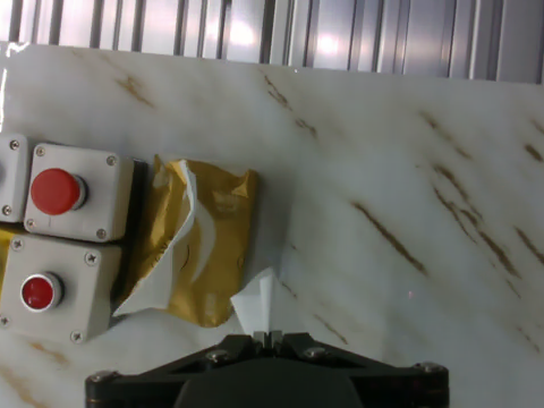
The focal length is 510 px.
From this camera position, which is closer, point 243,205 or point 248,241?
point 243,205

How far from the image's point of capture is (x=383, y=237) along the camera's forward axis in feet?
1.394

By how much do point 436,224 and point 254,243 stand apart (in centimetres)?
15.2

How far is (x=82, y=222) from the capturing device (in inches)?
14.43

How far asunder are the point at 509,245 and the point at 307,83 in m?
0.212

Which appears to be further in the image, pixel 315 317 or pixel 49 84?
pixel 49 84

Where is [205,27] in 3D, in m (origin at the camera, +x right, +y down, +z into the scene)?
(-0.058, -0.154, 0.449)

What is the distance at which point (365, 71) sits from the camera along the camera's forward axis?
1.416 ft

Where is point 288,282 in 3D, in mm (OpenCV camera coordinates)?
(14, 67, 434)

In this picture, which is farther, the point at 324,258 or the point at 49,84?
the point at 49,84

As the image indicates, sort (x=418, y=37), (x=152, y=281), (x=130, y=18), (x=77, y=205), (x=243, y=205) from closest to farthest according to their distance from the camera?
1. (x=152, y=281)
2. (x=77, y=205)
3. (x=243, y=205)
4. (x=418, y=37)
5. (x=130, y=18)

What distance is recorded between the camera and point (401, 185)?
424mm

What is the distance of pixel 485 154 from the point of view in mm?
417

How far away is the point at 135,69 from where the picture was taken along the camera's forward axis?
1.493 feet

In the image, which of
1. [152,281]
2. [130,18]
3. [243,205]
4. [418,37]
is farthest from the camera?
[130,18]

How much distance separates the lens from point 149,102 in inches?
17.80

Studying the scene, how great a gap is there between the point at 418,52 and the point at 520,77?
8.4 centimetres

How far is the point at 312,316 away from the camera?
0.429 m

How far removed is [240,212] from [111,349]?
0.167 metres

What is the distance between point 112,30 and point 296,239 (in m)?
0.248

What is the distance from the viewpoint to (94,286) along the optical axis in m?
0.362

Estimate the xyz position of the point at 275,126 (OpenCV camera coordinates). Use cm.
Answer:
(0.3, -6.7, 43.8)

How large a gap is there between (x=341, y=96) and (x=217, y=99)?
0.108 m
